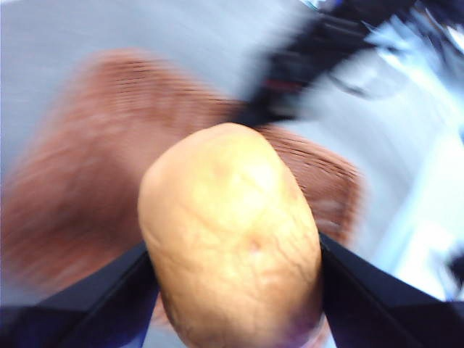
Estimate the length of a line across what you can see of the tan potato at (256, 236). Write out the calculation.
Real span ≈ 5.1 cm
Edges: (155, 267), (312, 219)
Apparent span = sqrt((312 - 155)^2 + (267 - 219)^2) = 164 px
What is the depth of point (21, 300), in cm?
32.2
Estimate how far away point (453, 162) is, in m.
0.645
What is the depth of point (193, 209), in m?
0.089
